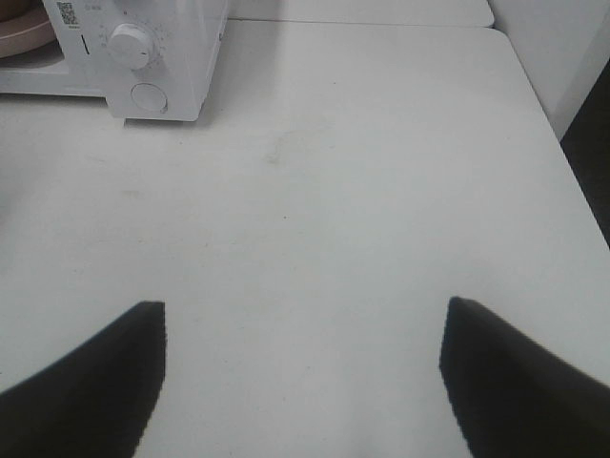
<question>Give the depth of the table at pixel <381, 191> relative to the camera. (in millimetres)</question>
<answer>470 mm.</answer>
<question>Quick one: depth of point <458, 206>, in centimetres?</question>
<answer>It's 46.0 cm away.</answer>
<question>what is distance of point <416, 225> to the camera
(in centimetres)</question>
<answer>Somewhere near 44.2 cm.</answer>
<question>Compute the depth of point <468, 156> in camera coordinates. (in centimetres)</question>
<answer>It's about 50.9 cm away.</answer>
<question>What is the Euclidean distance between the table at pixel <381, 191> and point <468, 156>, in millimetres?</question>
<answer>Roughly 112 mm.</answer>
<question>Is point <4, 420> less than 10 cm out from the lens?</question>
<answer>Yes.</answer>
